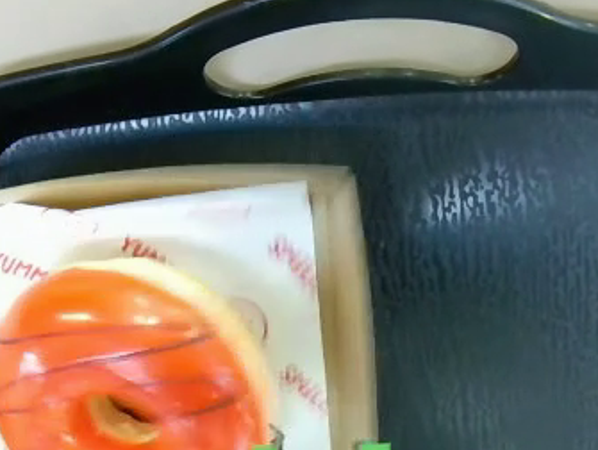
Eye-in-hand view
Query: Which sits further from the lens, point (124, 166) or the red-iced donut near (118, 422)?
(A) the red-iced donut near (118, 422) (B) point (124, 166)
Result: B
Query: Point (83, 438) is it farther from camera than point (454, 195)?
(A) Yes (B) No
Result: B
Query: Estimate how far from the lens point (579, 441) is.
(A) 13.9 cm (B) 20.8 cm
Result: B
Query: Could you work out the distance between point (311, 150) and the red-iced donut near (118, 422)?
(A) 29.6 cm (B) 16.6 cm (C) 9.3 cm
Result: C
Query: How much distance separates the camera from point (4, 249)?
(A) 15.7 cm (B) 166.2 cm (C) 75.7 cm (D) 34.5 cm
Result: A
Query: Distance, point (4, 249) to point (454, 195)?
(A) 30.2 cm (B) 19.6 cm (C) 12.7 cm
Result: C
